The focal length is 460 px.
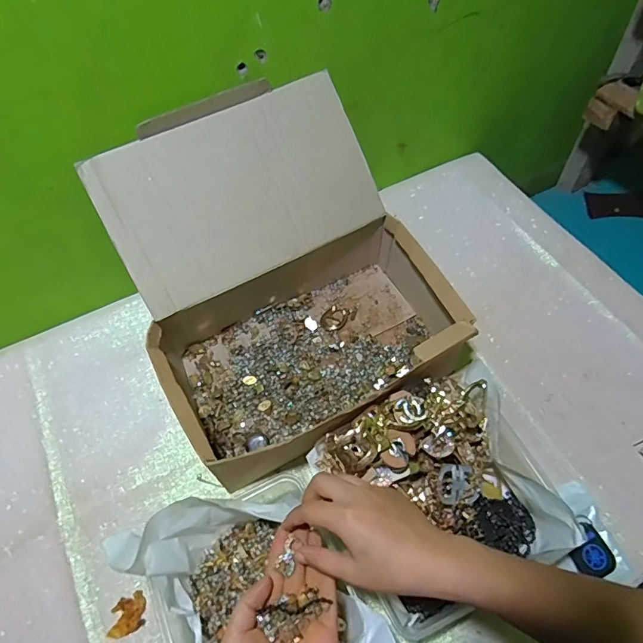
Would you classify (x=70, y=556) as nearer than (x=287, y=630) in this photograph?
No

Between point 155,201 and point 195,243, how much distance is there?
0.06 metres

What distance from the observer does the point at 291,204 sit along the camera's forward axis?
56.4 cm

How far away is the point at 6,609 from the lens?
47.1 centimetres

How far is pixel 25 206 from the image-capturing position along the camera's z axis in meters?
0.52

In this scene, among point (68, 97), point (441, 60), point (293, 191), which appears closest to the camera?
point (68, 97)

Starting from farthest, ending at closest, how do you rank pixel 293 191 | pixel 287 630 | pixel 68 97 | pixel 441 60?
pixel 441 60, pixel 293 191, pixel 68 97, pixel 287 630

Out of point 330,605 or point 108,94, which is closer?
point 330,605

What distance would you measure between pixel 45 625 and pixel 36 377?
29.0 cm

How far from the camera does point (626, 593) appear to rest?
310mm

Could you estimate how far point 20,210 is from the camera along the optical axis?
0.52m

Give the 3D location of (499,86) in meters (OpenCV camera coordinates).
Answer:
(0.284, -0.376, 0.741)

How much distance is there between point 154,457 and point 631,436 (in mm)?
557

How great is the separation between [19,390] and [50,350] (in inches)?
2.50

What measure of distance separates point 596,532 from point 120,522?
1.657 feet

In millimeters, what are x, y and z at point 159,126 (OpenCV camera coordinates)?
(-179, -216, 514)

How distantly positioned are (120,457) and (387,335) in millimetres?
365

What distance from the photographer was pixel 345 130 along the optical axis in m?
0.57

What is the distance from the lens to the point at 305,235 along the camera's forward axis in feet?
1.87

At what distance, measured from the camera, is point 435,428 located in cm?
47.3

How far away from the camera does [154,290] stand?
1.714 ft

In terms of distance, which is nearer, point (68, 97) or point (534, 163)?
point (68, 97)

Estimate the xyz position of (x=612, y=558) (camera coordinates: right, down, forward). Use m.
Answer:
(0.290, 0.236, 0.461)
